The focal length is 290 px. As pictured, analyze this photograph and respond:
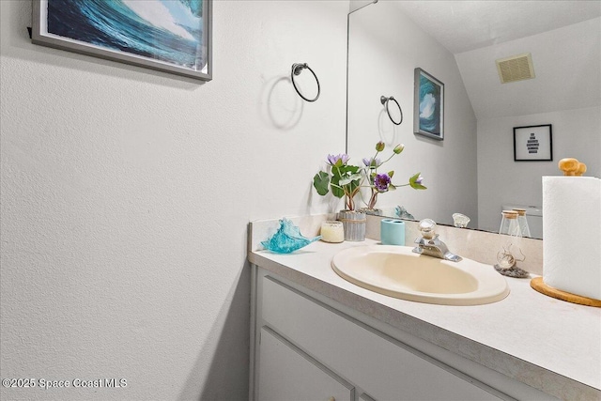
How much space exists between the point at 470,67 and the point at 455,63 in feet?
0.18

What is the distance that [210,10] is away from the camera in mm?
956

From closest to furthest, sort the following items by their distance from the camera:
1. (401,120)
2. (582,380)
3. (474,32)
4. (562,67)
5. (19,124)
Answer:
1. (582,380)
2. (19,124)
3. (562,67)
4. (474,32)
5. (401,120)

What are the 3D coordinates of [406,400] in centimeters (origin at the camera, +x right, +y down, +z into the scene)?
(22, 41, 61)

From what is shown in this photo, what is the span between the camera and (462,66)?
1.07m

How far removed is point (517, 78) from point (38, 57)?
4.48 ft

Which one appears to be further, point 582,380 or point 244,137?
point 244,137

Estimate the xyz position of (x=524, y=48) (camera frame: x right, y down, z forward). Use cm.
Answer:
(71, -48, 93)

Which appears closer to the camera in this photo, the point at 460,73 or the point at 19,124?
the point at 19,124

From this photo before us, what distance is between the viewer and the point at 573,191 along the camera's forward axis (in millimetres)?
671

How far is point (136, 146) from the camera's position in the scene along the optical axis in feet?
2.81

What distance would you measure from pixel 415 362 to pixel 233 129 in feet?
2.85

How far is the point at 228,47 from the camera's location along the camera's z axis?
40.1 inches

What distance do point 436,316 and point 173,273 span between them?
757 mm

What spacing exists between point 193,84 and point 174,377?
0.95 meters

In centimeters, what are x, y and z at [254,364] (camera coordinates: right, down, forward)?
(-17, 62, 110)

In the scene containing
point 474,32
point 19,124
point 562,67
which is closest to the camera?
point 19,124

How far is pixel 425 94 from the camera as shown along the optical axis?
3.92 feet

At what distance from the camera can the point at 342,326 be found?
75 centimetres

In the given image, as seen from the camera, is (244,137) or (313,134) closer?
(244,137)

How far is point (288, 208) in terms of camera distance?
3.94 ft

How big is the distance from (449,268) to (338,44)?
3.56ft

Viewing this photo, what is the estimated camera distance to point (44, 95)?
0.73 m
